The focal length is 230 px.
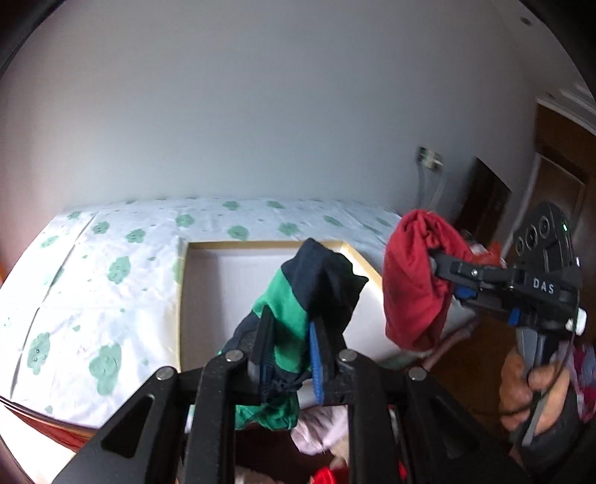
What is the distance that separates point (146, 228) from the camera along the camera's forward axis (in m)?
0.45

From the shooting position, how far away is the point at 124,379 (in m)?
0.18

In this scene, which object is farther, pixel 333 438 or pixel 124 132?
pixel 124 132

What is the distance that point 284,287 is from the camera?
118 millimetres

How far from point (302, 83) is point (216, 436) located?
0.71 meters

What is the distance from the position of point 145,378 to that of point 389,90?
0.97m

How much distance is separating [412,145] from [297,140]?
1.716ft

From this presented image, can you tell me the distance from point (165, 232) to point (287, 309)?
1.440ft

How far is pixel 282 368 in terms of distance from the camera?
11.1 cm

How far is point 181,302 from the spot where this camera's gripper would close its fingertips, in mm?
215

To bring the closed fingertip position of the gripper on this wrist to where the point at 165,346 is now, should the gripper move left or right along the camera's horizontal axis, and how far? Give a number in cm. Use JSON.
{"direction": "left", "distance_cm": 15.8}

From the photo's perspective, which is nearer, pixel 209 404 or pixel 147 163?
pixel 209 404

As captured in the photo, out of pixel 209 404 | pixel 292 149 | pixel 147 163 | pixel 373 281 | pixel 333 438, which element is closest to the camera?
pixel 209 404

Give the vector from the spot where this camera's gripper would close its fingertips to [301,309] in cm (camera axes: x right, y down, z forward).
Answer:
(0.6, -0.7, -1.9)

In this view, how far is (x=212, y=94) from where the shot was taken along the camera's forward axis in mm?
451

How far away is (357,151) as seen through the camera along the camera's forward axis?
2.304 feet

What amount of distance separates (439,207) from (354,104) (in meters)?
0.79

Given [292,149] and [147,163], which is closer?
[147,163]

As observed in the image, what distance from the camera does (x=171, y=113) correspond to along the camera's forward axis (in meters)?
0.44

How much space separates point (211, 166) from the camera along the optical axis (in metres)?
0.56

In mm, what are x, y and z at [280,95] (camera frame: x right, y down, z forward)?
(-29, -435, 513)

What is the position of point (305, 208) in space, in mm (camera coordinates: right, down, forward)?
(43, -139, 682)

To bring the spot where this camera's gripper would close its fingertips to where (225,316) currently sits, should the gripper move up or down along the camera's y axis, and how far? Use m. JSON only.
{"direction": "down", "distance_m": 0.052}

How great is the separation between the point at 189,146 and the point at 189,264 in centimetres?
34.9

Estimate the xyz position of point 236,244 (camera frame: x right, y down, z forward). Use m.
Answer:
(-0.102, -0.018, 0.420)

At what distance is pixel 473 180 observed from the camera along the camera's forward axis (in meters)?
0.73

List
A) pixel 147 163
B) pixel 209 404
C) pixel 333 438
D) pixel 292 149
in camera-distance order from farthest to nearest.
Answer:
pixel 292 149
pixel 147 163
pixel 333 438
pixel 209 404
